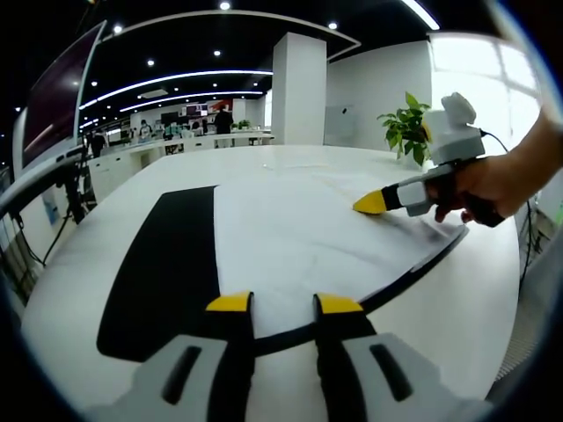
Q: Which of these is closer to the viewer: the blank page at pixel <290, 229> or point <171, 121>?
A: the blank page at pixel <290, 229>
Q: Which of these is closer to the viewer: point <417, 236> or point <359, 302>?
A: point <359, 302>
Q: Which of these is closer to the viewer: point <298, 173> or point <260, 81>?
A: point <298, 173>
Q: Which of these is closer to the viewer: point <422, 215> or point <383, 191>?
A: point <383, 191>
